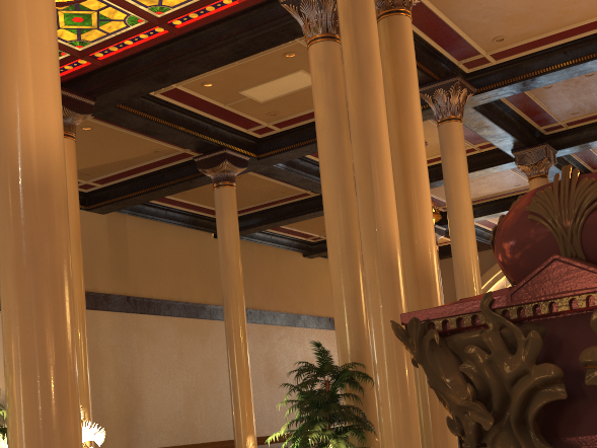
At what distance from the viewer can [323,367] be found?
8198 mm

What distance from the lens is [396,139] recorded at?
8.82 m

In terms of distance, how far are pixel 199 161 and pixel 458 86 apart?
14.7 ft

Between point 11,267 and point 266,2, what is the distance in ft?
21.6

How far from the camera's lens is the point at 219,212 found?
14272mm

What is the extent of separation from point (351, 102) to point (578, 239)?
23.4ft

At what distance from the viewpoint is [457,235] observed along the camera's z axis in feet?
39.3

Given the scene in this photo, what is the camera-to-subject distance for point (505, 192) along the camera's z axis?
1990 cm

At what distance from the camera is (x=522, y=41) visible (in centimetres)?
1210

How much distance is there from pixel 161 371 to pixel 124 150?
5.08m

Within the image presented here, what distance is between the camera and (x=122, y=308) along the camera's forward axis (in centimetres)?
1720

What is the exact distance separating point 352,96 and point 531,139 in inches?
335

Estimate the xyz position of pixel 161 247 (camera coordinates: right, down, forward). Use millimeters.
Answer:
(-2830, 522, 18607)

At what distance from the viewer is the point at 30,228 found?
4428 millimetres

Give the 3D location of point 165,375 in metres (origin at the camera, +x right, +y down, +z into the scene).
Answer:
(-2.65, 3.09, 17.84)

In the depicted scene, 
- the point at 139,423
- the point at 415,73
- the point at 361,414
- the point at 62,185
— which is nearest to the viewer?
the point at 62,185

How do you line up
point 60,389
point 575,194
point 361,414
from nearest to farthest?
point 575,194
point 60,389
point 361,414

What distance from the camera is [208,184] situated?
56.4 feet

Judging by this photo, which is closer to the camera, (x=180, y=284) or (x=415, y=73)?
(x=415, y=73)

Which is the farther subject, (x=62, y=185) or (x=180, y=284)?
(x=180, y=284)

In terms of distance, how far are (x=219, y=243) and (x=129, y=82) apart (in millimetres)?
3508

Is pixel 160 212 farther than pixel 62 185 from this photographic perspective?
Yes

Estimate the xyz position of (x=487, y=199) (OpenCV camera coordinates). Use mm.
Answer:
(4373, -563, 20436)
